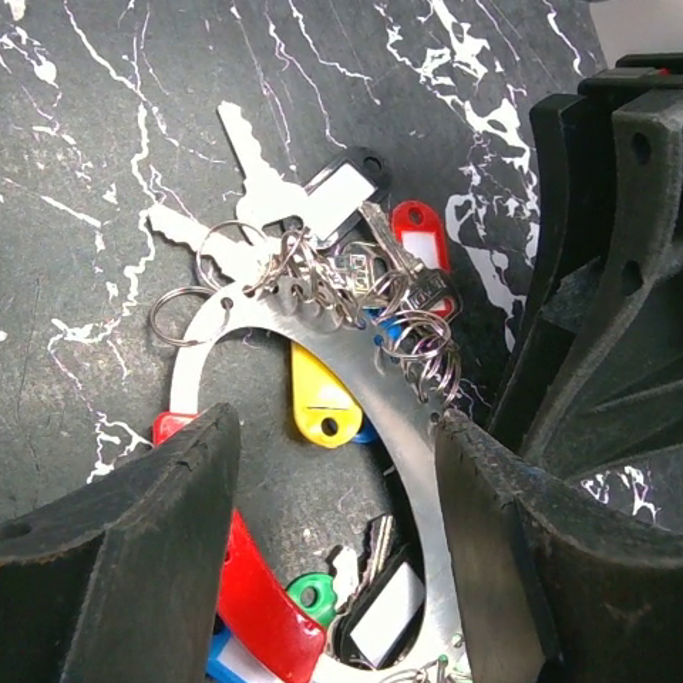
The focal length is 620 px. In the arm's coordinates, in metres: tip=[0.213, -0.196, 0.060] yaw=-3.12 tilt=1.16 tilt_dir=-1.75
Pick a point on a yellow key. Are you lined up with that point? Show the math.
Yellow key: at (327, 416)
Spot straight below the gripper: (272, 437)
Error right in the picture ≈ 0.015 m
Error up in the picture ≈ 0.007 m
Picture right, in the arm's axes = (cos(yaw), sin(yaw)) = (cos(-3.12), sin(-3.12)) = (-1.000, -0.022)
Picture up, in the arm's axes = (-sin(yaw), cos(yaw)) = (0.022, -1.000)
Move = error right × picture right + error up × picture up = 0.015 × (-1.000, -0.022) + 0.007 × (0.022, -1.000) = (-0.015, -0.007) m
Target = tip + move = (0.213, -0.196) + (-0.015, -0.007) = (0.198, -0.203) m
Length of the move = √((-0.015)² + (-0.007)²) = 0.017 m
Lined up (within 0.02 m)? 0.017 < 0.02, so yes
